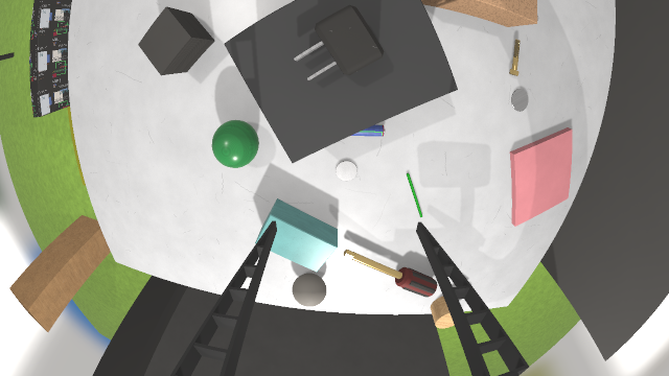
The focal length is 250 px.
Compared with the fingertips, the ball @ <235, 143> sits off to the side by 88 mm left.
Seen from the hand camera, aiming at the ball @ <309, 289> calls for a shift down.
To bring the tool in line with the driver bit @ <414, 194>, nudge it right.
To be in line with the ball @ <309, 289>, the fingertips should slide 38 mm left.
